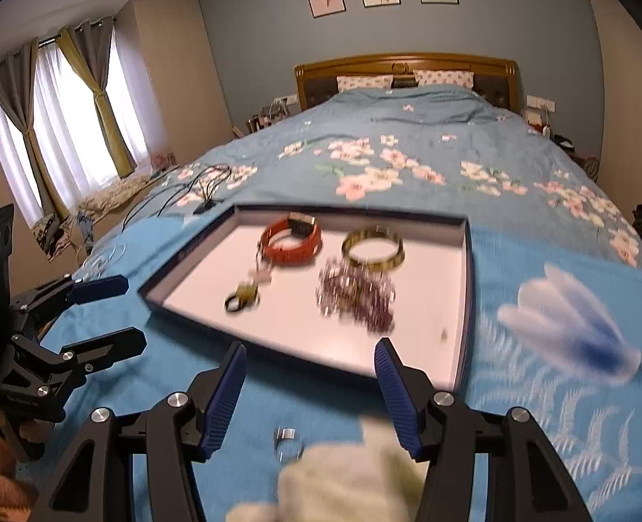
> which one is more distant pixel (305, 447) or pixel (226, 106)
Pixel (226, 106).
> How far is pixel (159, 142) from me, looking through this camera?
7.1 ft.
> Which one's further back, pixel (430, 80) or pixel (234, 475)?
Pixel (430, 80).
